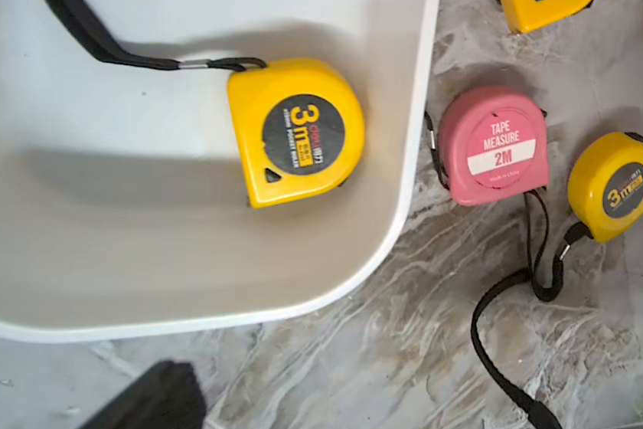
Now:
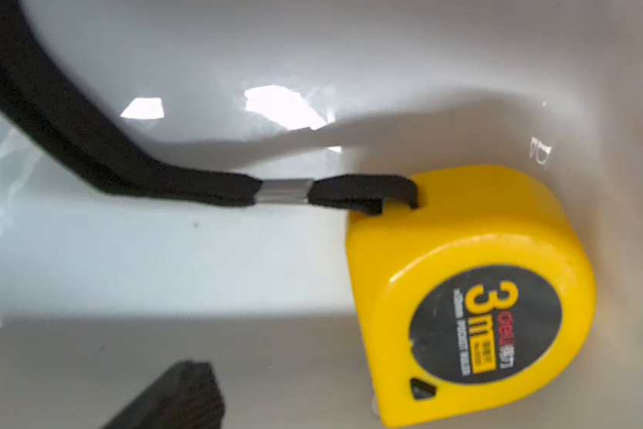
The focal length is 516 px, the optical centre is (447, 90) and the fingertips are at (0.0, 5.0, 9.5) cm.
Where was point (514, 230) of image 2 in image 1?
[312, 75]
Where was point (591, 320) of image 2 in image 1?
[364, 135]
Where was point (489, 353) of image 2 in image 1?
[307, 153]
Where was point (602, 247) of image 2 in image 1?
[371, 100]
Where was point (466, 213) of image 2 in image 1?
[289, 68]
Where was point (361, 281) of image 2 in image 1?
[236, 108]
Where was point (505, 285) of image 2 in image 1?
[311, 107]
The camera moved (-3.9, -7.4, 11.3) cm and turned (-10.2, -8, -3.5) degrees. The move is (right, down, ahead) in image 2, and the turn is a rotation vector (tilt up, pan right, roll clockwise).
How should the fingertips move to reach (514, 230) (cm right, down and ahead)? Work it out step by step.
In image 1: (312, 75)
Lens distortion: small
With the camera's turn undone = (312, 75) rotated by (10.2, 8, 3.5) degrees = (389, -23)
Parallax in y = -23 − 230 = -253 px
Pixels from centre = -23 − 90 = -113 px
Depth = (focal length × move down − pixels from centre × move ahead) / parallax = (516 × (-7.4) − (-113) × 11.3) / (-253) = (-3818.4 − (-1276.9)) / (-253) = -2541.5 / (-253) = 10.0 cm
Right of the camera ≈ 1.3 cm
Down from the camera ≈ 2.5 cm
From the fingertips = (right, down, depth) − fingertips = (1.3, 2.5, 10.0) − (0.0, 5.0, 9.5) = (1.3, -2.5, 0.5) cm
If I closed now, would that point be between the fingertips? no
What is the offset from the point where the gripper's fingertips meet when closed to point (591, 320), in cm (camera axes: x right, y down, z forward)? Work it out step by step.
In image 1: (364, 135)
Lens distortion: small
With the camera's turn undone = (364, 135) rotated by (10.2, 8, 3.5) degrees = (437, 40)
Parallax in y = 40 − 320 = -280 px
Pixels from centre = 40 − 90 = -50 px
Depth = (focal length × move down − pixels from centre × move ahead) / parallax = (516 × (-7.4) − (-50) × 11.3) / (-280) = (-3818.4 − (-565)) / (-280) = -3253.4 / (-280) = 11.6 cm
Right of the camera ≈ 3.2 cm
Down from the camera ≈ 4.8 cm
From the fingertips = (right, down, depth) − fingertips = (3.2, 4.8, 11.6) − (0.0, 5.0, 9.5) = (3.2, -0.2, 2.1) cm
If I closed now, would that point be between the fingertips? no
